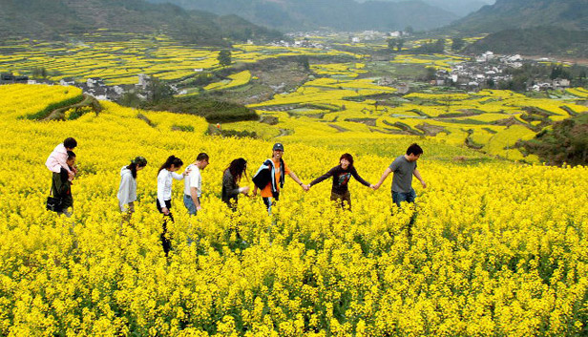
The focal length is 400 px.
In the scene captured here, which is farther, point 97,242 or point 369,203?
point 369,203

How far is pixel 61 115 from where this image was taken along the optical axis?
26.0 metres

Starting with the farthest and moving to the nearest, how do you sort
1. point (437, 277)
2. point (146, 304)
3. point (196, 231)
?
point (196, 231) → point (437, 277) → point (146, 304)

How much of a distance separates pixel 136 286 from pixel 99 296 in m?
0.57

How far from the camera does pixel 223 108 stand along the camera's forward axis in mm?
37531

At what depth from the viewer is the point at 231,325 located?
562cm

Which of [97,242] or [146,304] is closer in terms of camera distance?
[146,304]

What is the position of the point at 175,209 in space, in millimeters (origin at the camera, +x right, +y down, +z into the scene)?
(-3101, 1071, 10445)

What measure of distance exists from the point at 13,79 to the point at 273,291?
7231 cm

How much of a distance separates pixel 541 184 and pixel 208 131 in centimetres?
2082

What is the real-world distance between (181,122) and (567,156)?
28698mm

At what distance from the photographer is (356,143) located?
94.7ft

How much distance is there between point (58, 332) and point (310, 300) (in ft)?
12.5

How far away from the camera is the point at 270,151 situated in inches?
814

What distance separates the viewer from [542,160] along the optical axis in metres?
30.9

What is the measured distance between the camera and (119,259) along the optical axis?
24.6 feet

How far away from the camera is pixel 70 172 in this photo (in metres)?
9.27

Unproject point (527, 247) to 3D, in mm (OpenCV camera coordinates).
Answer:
(4634, 1573, 7949)

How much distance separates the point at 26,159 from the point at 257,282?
47.3ft

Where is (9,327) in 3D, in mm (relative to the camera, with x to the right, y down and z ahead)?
(-4087, 2286, 5742)

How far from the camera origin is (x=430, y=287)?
21.1 feet

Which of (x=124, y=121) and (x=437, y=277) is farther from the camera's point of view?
(x=124, y=121)

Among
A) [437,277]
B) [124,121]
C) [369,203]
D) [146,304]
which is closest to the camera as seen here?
[146,304]
